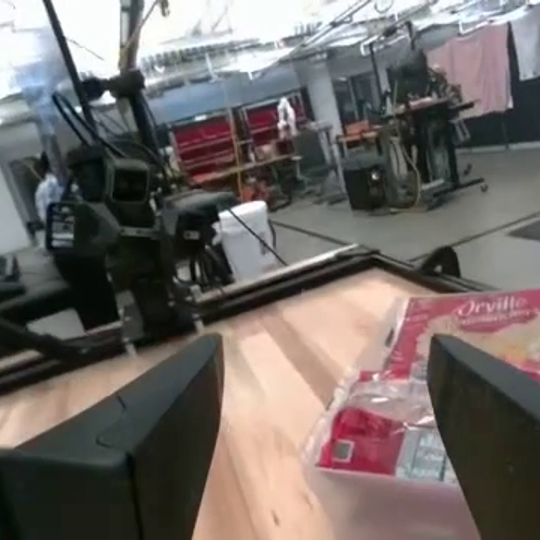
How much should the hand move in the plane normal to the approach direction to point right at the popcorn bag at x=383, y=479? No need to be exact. Right by 4 cm and down by 15 cm.
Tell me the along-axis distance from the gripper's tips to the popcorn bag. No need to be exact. 12 cm.
